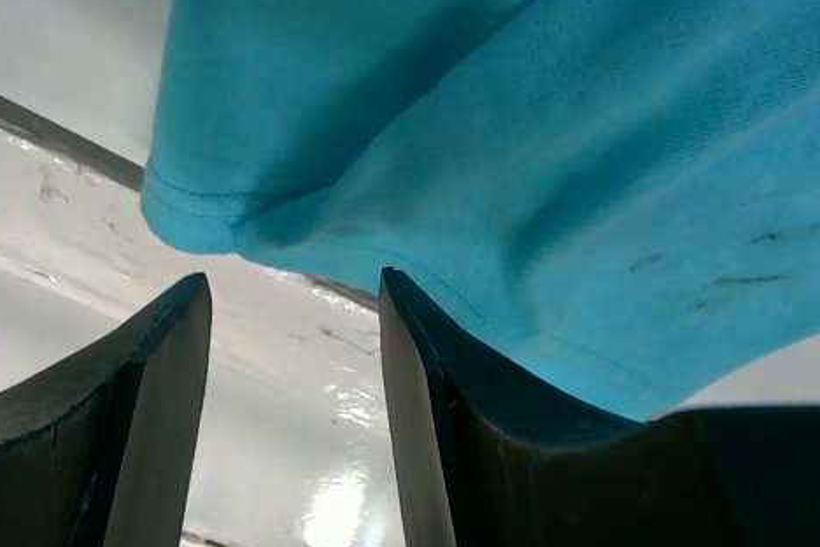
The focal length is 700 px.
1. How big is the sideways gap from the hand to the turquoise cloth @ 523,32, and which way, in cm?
Roughly 4.0 centimeters right for the turquoise cloth @ 523,32.
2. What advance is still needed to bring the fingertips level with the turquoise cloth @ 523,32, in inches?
0.6 inches or so.
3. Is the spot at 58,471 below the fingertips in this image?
Yes.
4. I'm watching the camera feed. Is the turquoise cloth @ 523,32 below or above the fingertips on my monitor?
The turquoise cloth @ 523,32 appears above the fingertips in the shot.
